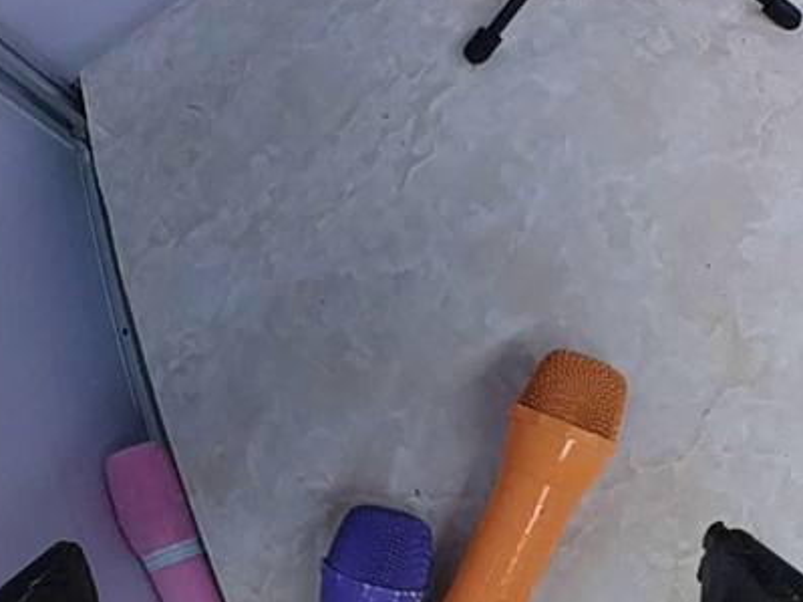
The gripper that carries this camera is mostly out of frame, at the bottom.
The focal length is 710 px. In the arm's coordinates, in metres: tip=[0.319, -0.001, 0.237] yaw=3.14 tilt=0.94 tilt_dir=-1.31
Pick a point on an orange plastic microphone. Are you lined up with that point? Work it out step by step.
Orange plastic microphone: pixel (564, 421)
Where the gripper would land, going straight down: (570, 549)
Gap right in the picture ≈ 0.006 m
Gap up in the picture ≈ 0.051 m
Picture right, in the arm's axes = (cos(yaw), sin(yaw)) = (cos(3.14), sin(3.14)) = (-1.000, 0.002)
Picture up, in the arm's axes = (-sin(yaw), cos(yaw)) = (-0.002, -1.000)
Move = gap right × picture right + gap up × picture up = 0.006 × (-1.000, 0.002) + 0.051 × (-0.002, -1.000) = (-0.006, -0.051) m
New position = tip + move = (0.319, -0.001) + (-0.006, -0.051) = (0.313, -0.052) m
Distance to move = √((-0.006)² + (-0.051)²) = 0.051 m
Lined up (within 0.02 m)? 0.051 ≥ 0.02, so no
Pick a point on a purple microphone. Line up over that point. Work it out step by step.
Purple microphone: pixel (381, 552)
Where the gripper would land, going straight down: (570, 549)
Gap right in the picture ≈ -0.074 m
Gap up in the picture ≈ 0.003 m
Picture right, in the arm's axes = (cos(yaw), sin(yaw)) = (cos(3.14), sin(3.14)) = (-1.000, 0.002)
Picture up, in the arm's axes = (-sin(yaw), cos(yaw)) = (-0.002, -1.000)
Move = gap right × picture right + gap up × picture up = -0.074 × (-1.000, 0.002) + 0.003 × (-0.002, -1.000) = (0.074, -0.003) m
New position = tip + move = (0.319, -0.001) + (0.074, -0.003) = (0.393, -0.004) m
Distance to move = √(0.074² + (-0.003)²) = 0.074 m
Lined up before the move (within 0.02 m)? 0.074 ≥ 0.02, so no
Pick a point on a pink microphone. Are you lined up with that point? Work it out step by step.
Pink microphone: pixel (143, 484)
Where the gripper would land, going straight down: (570, 549)
Gap right in the picture ≈ -0.223 m
Gap up in the picture ≈ 0.036 m
Picture right, in the arm's axes = (cos(yaw), sin(yaw)) = (cos(3.14), sin(3.14)) = (-1.000, 0.002)
Picture up, in the arm's axes = (-sin(yaw), cos(yaw)) = (-0.002, -1.000)
Move = gap right × picture right + gap up × picture up = -0.223 × (-1.000, 0.002) + 0.036 × (-0.002, -1.000) = (0.223, -0.036) m
New position = tip + move = (0.319, -0.001) + (0.223, -0.036) = (0.542, -0.037) m
Distance to move = √(0.223² + (-0.036)²) = 0.226 m
Lined up (within 0.02 m)? 0.226 ≥ 0.02, so no
